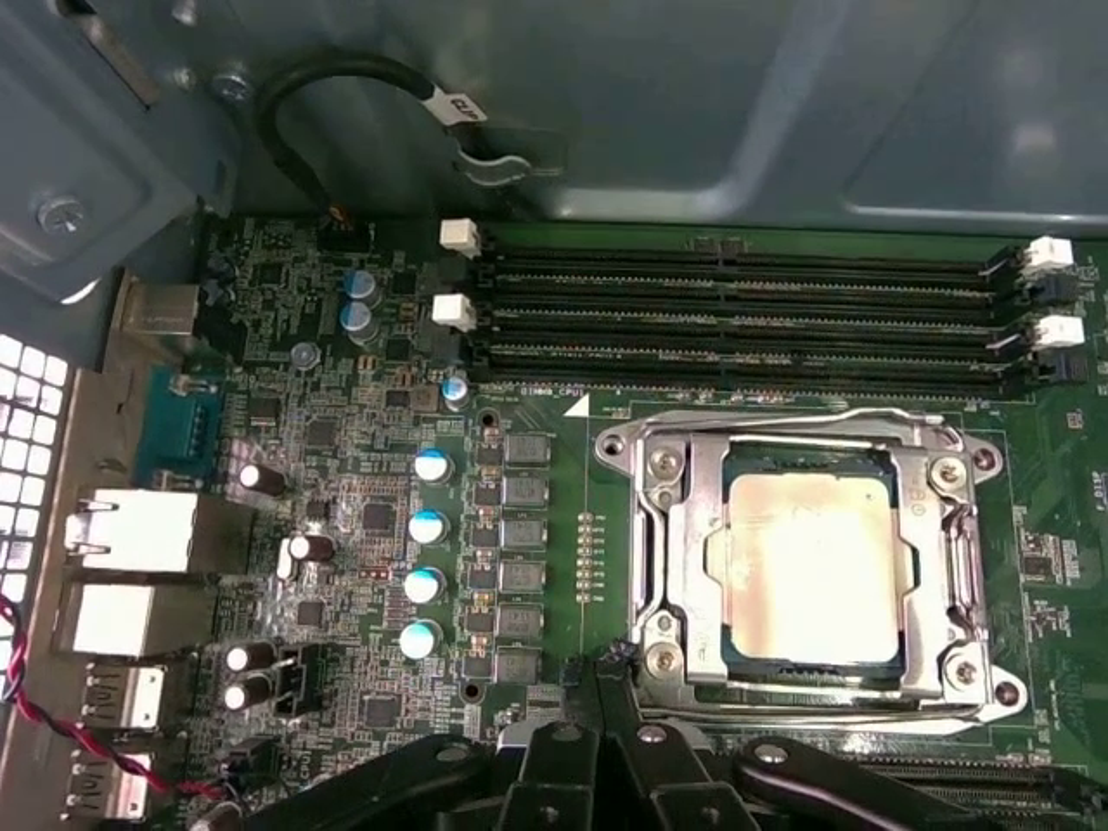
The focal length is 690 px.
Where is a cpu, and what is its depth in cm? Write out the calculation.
Position in the image: (814, 561)
Edges: (802, 471), (802, 663)
Size in the image = 663 − 471 = 192 px
Physical size ≈ 4.5 cm
Distance = focal length × physical size / size in the image = 690 × 4.5 / 192 = 16.2 cm
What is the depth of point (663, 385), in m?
0.179
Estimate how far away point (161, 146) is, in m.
0.128
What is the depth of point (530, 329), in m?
0.181
